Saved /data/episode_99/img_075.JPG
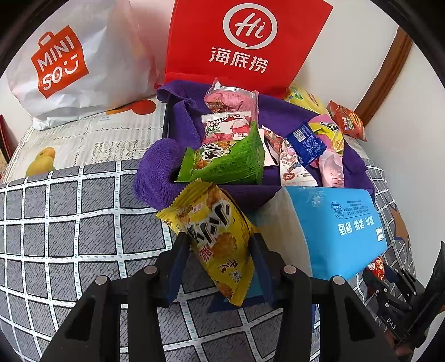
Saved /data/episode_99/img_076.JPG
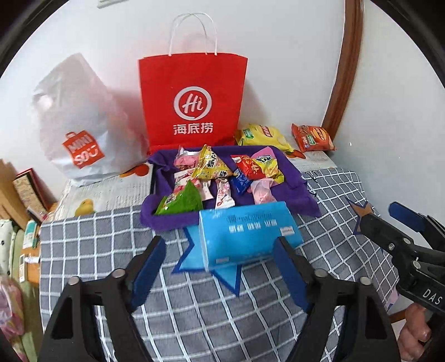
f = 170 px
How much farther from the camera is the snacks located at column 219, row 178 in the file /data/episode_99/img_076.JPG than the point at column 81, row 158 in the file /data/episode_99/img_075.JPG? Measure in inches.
8.4 inches.
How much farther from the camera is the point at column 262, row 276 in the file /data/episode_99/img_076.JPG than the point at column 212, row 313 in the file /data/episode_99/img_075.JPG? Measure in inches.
5.7 inches.
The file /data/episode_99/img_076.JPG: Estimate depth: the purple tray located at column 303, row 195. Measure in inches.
13.6 inches.
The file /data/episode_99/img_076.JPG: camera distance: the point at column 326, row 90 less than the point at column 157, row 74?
No.
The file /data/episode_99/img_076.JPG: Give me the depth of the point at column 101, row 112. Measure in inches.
10.0 inches.
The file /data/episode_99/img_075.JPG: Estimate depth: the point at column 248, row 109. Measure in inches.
8.4 inches.
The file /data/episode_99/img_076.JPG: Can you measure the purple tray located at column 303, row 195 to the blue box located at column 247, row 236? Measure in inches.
7.3 inches.
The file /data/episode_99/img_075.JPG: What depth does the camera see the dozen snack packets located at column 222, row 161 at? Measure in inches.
4.8 inches.
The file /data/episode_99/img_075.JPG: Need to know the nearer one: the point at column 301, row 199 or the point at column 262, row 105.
The point at column 301, row 199.
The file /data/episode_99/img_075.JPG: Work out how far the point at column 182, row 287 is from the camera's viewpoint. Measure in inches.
4.6 inches.
